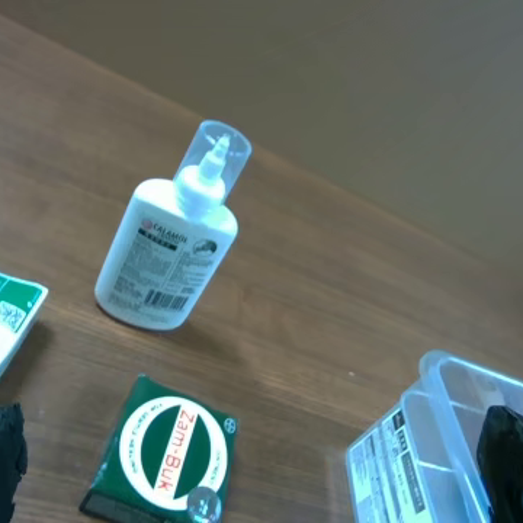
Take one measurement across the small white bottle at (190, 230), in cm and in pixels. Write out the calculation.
True span ≈ 6.1 cm
Opposite edges: (130, 201), (227, 249)
Span in the image = √((227 - 130)² + (249 - 201)²) = 108 px
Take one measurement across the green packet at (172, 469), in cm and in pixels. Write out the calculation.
True span ≈ 6.0 cm
Opposite edges: (109, 442), (224, 492)
Span in the image = √((224 - 109)² + (492 - 442)²) = 125 px
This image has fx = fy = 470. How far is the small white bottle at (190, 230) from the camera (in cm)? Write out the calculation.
Depth = focal length × true span / span in the image = 470 × 6.1 / 108 = 26.5 cm
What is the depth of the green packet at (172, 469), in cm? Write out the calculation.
Depth = focal length × true span / span in the image = 470 × 6.0 / 125 = 22.6 cm
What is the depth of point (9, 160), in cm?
36.4
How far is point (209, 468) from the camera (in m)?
0.23
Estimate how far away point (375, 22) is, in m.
0.53
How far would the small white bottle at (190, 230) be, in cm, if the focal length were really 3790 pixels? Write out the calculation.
Depth = focal length × true span / span in the image = 3790 × 6.1 / 108 = 214.1 cm
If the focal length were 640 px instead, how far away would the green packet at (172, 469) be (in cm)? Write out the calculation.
Depth = focal length × true span / span in the image = 640 × 6.0 / 125 = 30.7 cm
